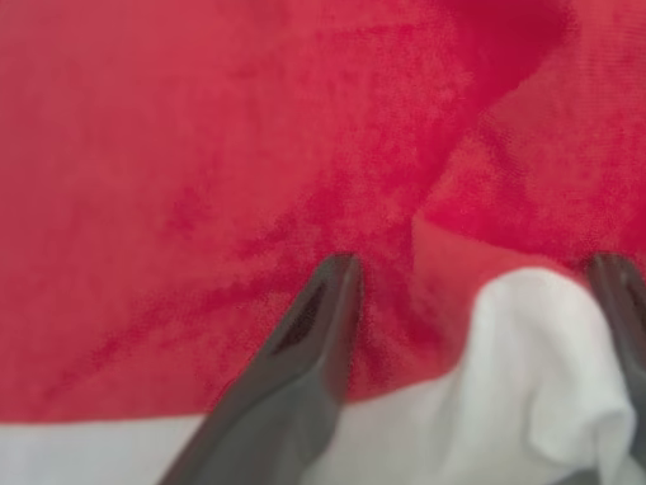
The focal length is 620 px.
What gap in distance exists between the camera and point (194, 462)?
0.072 meters

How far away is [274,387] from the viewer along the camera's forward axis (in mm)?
79

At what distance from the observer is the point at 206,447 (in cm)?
7.3

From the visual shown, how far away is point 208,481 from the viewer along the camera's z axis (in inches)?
2.78

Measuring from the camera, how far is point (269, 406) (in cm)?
7.8
